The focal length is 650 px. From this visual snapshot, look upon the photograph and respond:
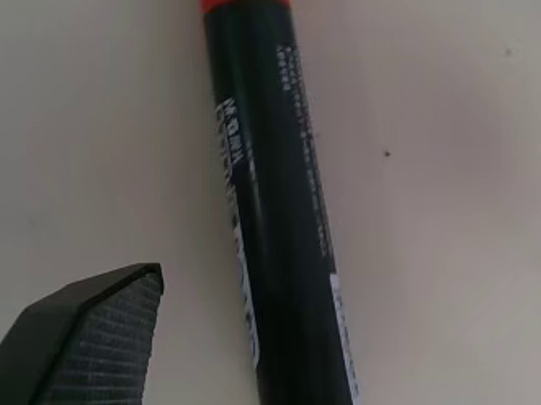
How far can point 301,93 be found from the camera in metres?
0.134

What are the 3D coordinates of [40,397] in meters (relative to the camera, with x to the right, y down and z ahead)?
(-0.022, 0.019, 0.064)

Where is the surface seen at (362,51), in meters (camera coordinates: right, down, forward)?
(0.021, -0.035, 0.148)

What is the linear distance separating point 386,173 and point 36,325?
0.294 feet

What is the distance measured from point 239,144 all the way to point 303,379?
0.048 metres

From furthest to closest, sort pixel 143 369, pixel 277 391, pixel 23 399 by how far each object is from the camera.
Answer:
pixel 277 391 → pixel 143 369 → pixel 23 399

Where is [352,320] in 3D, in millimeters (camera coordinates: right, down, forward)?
(18, 26, 139)

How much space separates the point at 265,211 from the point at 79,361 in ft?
0.198

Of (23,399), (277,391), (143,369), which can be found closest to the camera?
(23,399)

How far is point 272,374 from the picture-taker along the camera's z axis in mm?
124

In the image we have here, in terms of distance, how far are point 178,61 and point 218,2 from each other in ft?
0.066

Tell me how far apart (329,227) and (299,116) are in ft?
0.086

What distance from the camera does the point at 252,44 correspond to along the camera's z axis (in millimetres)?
132

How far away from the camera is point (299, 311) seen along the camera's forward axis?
4.89 inches

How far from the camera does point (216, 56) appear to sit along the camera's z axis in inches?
5.30

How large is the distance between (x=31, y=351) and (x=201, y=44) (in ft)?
0.316

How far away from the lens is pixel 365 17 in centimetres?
14.9

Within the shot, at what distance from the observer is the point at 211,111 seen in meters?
0.148

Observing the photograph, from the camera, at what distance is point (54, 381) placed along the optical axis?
6.7 cm

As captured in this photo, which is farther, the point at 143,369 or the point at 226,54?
the point at 226,54

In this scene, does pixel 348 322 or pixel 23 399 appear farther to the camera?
pixel 348 322

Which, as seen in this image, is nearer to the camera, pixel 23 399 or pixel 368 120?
pixel 23 399

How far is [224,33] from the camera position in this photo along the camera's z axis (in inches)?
5.25
